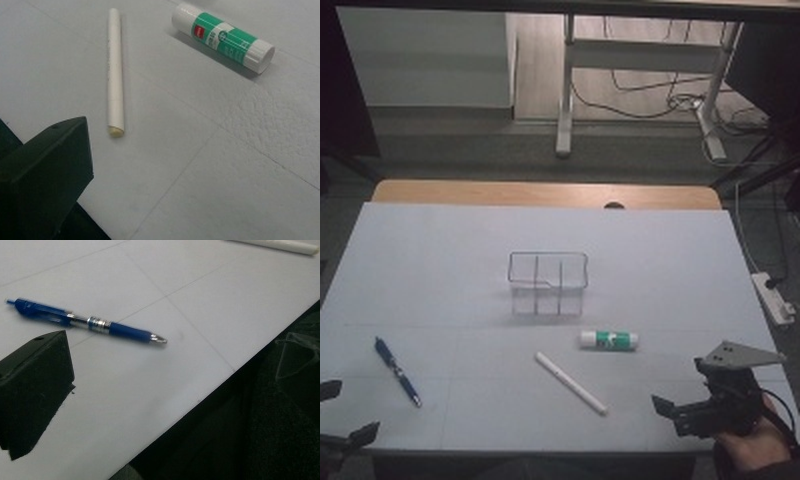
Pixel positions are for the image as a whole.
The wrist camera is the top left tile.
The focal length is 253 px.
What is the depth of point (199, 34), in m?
0.222
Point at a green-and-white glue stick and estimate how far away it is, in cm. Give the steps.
Position in the image: (223, 40)
Edges: (215, 49), (228, 24)
Size in pixels = sqrt((228 - 215)**2 + (49 - 24)**2) = 28 px
Real size ~ 2.3 cm
Distance = focal length * real size / size in pixels = 253 * 2.3 / 28 = 20.8 cm
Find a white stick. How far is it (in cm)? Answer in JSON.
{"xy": [115, 69], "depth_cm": 22.5}
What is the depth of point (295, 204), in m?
0.163
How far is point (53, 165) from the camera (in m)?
0.068
